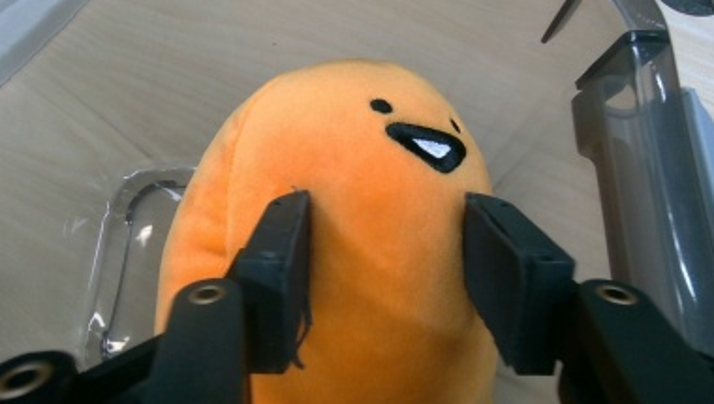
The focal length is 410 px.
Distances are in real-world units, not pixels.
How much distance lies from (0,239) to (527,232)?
0.274 meters

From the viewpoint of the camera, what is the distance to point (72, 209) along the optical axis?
0.228 meters

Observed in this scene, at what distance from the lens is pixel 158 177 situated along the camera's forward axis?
0.757 feet

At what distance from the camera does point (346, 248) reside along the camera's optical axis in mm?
96

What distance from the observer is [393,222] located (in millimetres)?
97

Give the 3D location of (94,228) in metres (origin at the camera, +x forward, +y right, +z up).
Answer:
(0.224, -0.146, -0.015)

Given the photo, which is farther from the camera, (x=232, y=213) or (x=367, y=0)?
(x=367, y=0)

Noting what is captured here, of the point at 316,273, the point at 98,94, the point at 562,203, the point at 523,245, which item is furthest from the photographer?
the point at 98,94

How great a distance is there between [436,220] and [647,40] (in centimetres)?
6.6

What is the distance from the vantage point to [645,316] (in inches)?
2.46

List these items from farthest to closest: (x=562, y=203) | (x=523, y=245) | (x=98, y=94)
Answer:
(x=98, y=94) → (x=562, y=203) → (x=523, y=245)

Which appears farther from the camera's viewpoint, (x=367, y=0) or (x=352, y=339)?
(x=367, y=0)

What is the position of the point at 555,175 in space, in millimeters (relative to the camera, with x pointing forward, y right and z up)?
(223, 108, 14)

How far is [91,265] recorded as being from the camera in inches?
8.60

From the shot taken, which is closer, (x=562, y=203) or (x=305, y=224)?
(x=305, y=224)

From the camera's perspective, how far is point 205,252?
0.104m

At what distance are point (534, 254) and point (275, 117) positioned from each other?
0.075 m

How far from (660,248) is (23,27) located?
35.6 centimetres

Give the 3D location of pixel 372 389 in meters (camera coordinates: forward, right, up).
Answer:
(0.093, 0.004, -0.043)

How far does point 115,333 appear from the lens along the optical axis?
20.8 centimetres

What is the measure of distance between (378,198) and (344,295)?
0.024m

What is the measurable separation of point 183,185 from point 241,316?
186mm

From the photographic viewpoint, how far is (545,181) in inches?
8.74
